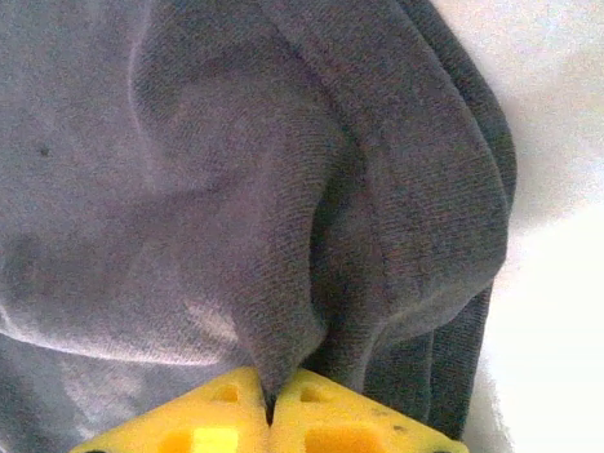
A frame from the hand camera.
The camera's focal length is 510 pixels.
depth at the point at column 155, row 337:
12 centimeters.
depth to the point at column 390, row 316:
10 centimeters.
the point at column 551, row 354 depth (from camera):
11 centimeters.
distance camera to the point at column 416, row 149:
10 centimeters.
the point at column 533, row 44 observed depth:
9 centimeters.
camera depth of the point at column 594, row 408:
11 centimeters.
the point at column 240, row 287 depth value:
10 centimeters.
